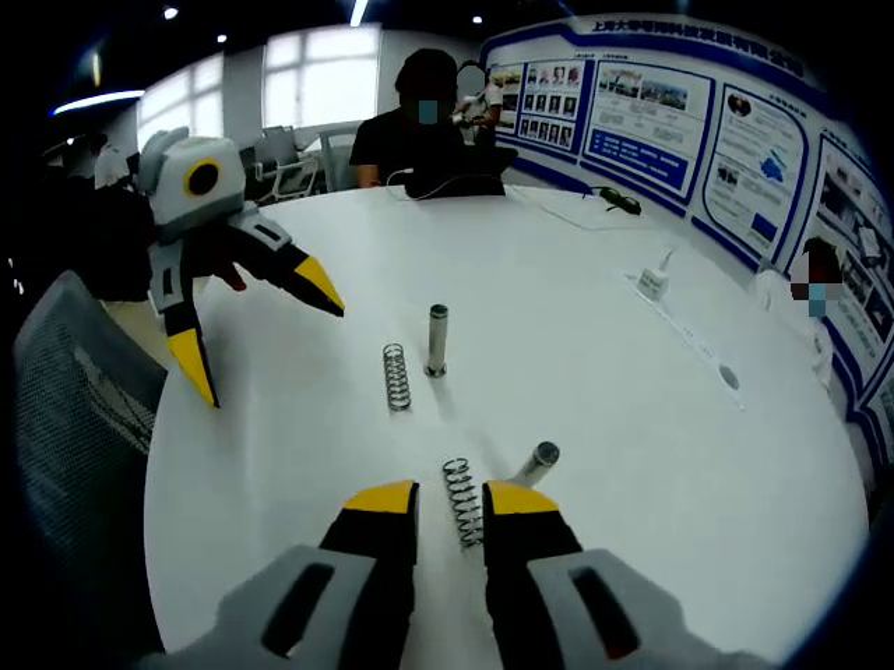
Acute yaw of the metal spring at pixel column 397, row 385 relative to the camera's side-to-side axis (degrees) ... 77 deg
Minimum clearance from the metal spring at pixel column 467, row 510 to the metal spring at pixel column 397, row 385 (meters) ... 0.047 m
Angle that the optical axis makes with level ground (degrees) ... 42 deg
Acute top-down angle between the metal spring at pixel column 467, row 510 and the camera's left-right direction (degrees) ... 78 deg
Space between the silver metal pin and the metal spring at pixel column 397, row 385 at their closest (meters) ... 0.015 m
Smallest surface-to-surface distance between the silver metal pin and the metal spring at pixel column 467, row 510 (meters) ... 0.066 m
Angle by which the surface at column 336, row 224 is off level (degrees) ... 0 deg
